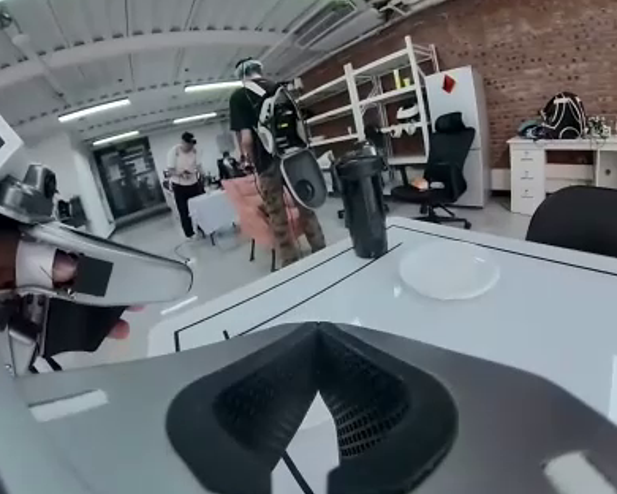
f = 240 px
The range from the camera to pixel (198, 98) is 469 centimetres.
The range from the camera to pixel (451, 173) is 159 centimetres.
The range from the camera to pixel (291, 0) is 194 centimetres.
